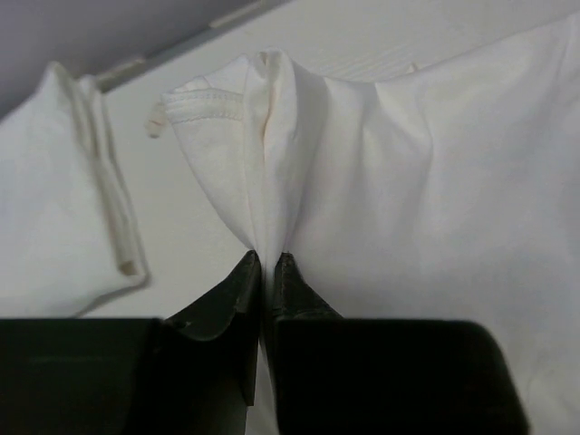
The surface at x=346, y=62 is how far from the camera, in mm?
273 mm
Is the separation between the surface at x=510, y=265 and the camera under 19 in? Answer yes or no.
Yes
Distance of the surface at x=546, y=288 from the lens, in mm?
218 mm
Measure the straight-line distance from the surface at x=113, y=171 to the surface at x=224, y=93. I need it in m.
0.219 m
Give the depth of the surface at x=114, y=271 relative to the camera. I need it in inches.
11.2 in
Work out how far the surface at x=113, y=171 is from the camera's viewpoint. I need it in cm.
32.3 cm
